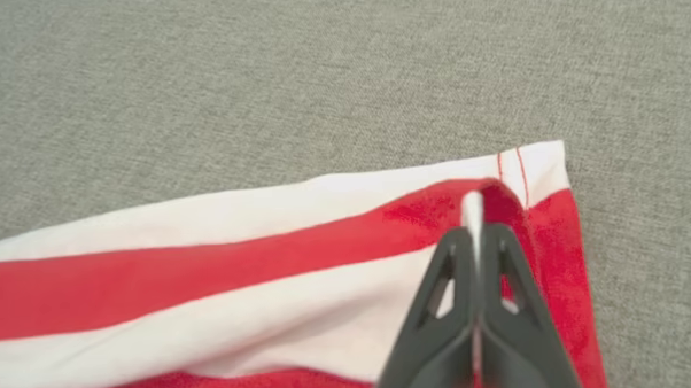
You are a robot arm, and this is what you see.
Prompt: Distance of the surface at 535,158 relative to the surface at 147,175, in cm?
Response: The distance separating the surface at 147,175 and the surface at 535,158 is roughly 11 cm.

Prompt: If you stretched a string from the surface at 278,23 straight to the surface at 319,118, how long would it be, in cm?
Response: The surface at 319,118 lies at a distance from the surface at 278,23 of about 5 cm.

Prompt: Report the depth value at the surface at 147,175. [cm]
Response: From the lens, the surface at 147,175 is about 17 cm away.

